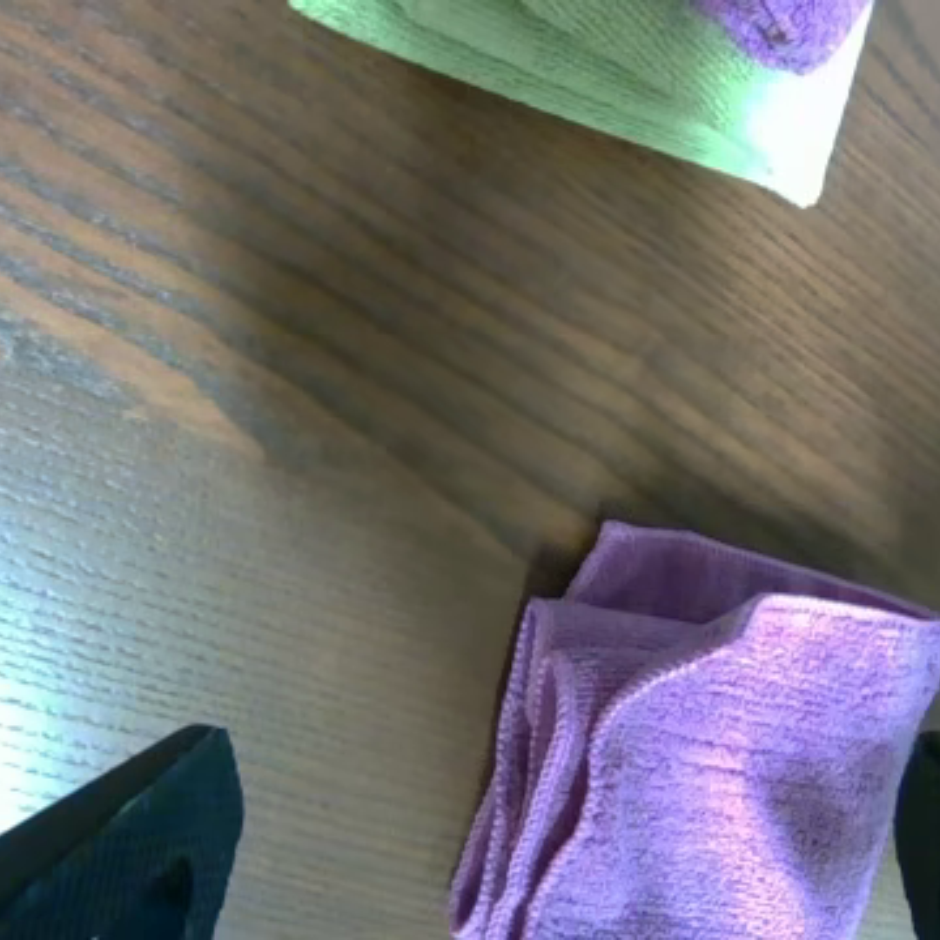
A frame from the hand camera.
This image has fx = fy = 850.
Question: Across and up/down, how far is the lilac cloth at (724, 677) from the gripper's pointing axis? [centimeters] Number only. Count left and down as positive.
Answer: (-4, 8)

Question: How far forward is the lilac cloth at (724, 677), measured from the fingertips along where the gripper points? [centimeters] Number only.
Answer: 11

